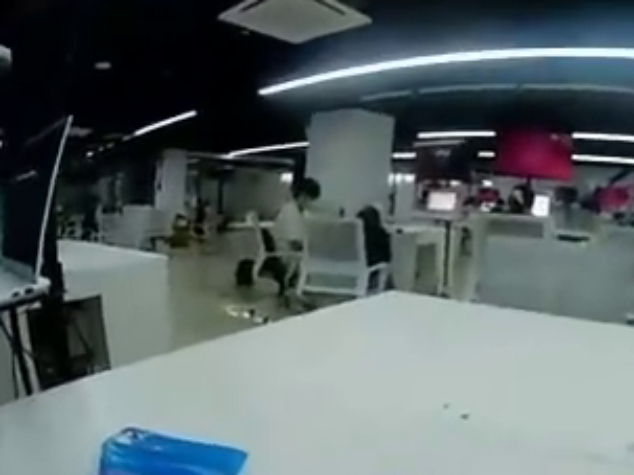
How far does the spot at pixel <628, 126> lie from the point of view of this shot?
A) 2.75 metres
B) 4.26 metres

B

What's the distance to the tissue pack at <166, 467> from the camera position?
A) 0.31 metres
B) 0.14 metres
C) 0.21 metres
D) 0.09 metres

A

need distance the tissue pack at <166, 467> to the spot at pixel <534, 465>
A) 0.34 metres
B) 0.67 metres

A

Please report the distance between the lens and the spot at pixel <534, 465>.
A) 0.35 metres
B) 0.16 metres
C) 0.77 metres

A

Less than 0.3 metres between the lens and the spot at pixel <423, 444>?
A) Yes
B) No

B

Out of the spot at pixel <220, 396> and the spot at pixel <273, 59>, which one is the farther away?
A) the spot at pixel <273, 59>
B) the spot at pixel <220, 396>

A

